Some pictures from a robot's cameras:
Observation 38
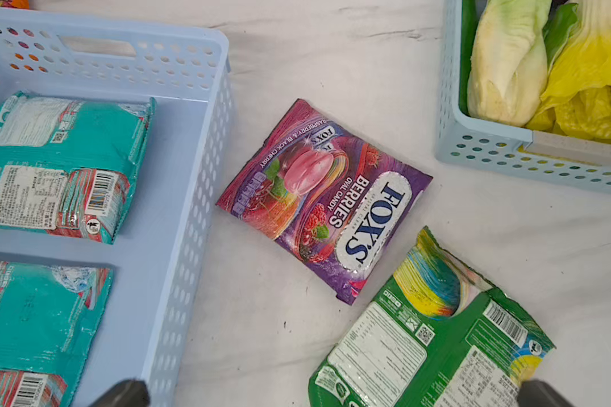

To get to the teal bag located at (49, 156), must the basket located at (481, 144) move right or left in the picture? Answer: Left
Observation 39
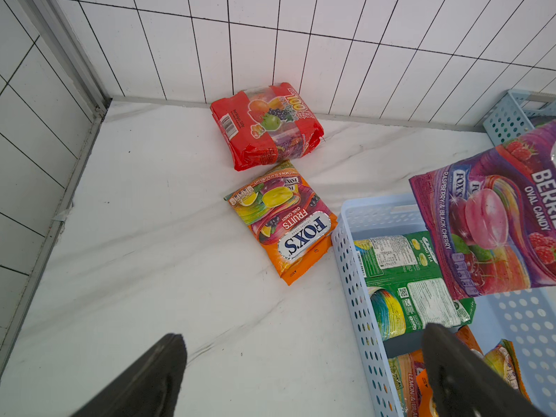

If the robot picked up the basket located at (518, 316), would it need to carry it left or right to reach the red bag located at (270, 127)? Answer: Left
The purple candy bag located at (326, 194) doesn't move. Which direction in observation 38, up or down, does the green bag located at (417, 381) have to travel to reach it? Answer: Up
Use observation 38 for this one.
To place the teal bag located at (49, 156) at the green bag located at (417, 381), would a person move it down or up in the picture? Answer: Down
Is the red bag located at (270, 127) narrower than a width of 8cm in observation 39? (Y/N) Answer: N
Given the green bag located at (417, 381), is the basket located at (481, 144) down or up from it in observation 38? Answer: Up
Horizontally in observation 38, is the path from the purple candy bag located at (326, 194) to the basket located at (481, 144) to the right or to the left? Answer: Right
